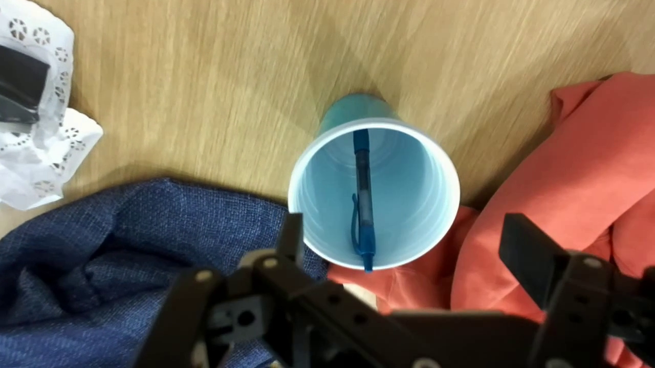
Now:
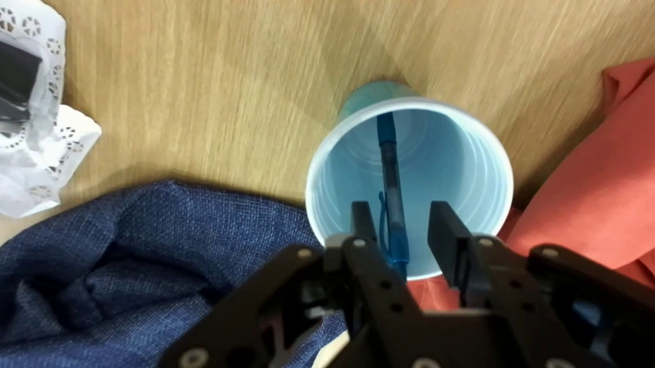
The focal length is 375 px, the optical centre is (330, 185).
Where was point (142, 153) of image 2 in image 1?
[140, 152]
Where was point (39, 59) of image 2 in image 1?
[47, 66]
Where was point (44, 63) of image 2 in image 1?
[52, 69]
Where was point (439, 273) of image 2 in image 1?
[402, 263]
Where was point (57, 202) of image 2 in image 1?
[60, 196]
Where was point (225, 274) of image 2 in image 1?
[214, 264]
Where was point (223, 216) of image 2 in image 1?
[213, 211]
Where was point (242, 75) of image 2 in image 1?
[234, 85]
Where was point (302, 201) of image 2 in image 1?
[285, 199]
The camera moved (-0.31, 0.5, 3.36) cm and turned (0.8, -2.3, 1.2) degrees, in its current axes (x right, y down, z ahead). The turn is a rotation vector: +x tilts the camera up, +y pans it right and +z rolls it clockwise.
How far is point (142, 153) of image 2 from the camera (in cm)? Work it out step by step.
Match in image 1: (140, 152)
Lens distortion: small
Without the rotation = (140, 152) rotated by (-0.8, 2.3, -1.2) degrees = (158, 162)
Shift in x = 158 - 142 = 16 px
Pixels from centre = 158 - 330 = -172 px
Depth = (focal length × move right - pixels from centre × move ahead) / shift = (375 × (-0.31) - (-172) × 3.36) / 16 = (-116.25 - (-577.92)) / 16 = 461.67 / 16 = 28.9 cm
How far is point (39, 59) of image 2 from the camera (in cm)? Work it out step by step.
Match in image 1: (47, 66)
Lens distortion: small
Without the rotation = (47, 66) rotated by (-0.8, 2.3, -1.2) degrees = (69, 81)
Shift in x = 69 - 39 = 30 px
Pixels from centre = 69 - 330 = -261 px
Depth = (focal length × move right - pixels from centre × move ahead) / shift = (375 × (-0.31) - (-261) × 3.36) / 30 = (-116.25 - (-876.96)) / 30 = 760.71 / 30 = 25.4 cm
